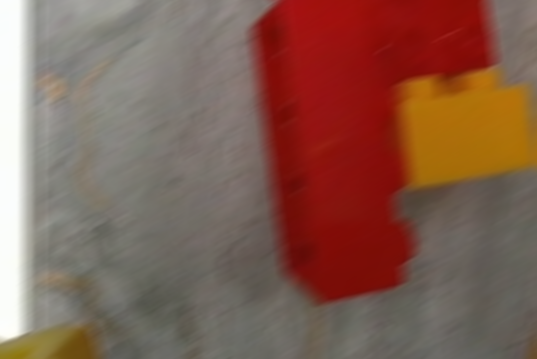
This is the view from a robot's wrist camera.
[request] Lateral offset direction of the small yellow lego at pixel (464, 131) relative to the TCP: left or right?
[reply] Right
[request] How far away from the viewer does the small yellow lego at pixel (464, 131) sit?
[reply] About 5.4 in
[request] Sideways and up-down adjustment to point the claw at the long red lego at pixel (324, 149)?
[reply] Right by 0.1 in / up by 0.4 in
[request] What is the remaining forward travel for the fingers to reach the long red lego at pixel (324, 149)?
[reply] About 1.7 in
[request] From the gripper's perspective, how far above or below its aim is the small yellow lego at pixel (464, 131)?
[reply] Up by 0.4 in
